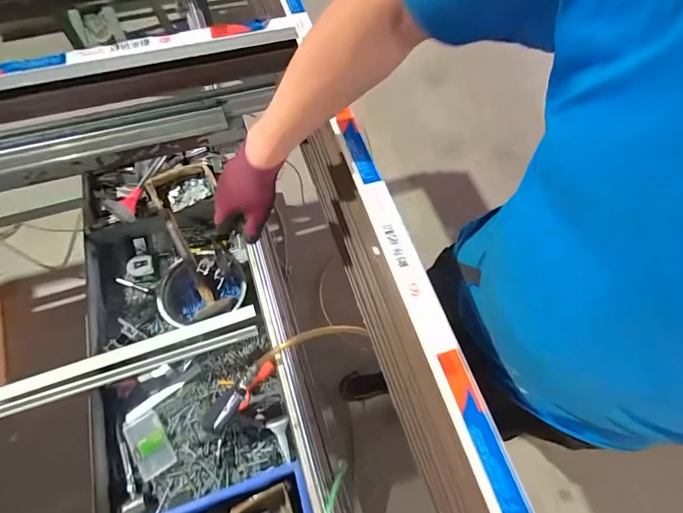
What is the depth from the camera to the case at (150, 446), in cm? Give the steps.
Edges: (137, 417), (161, 473)
Actual span across the view ≈ 12.9 cm
Span in the image = √((161 − 137)² + (473 − 417)²) = 61 px
Focal length ≈ 380 px
Distance from the camera = focal length × actual span ÷ span in the image = 380 × 12.9 ÷ 61 = 80.4 cm
